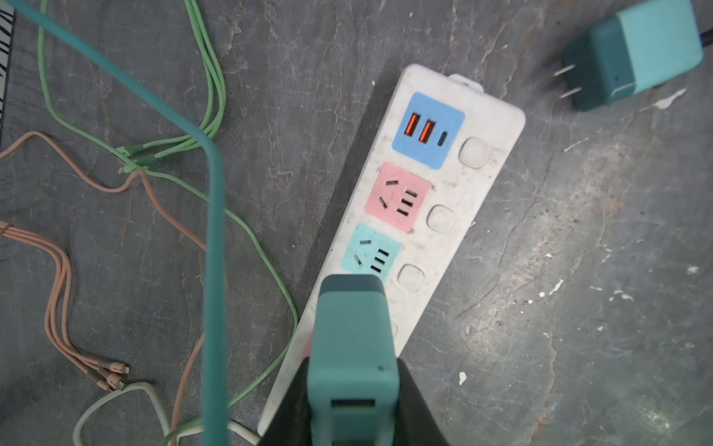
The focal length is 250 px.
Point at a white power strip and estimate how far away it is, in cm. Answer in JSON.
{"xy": [449, 131], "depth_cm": 15.1}
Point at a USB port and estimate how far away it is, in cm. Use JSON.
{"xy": [414, 116], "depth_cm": 15.6}
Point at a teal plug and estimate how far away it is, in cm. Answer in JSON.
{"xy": [644, 45], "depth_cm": 13.0}
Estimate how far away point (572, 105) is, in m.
0.162
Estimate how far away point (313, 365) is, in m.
0.070
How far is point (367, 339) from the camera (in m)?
0.076
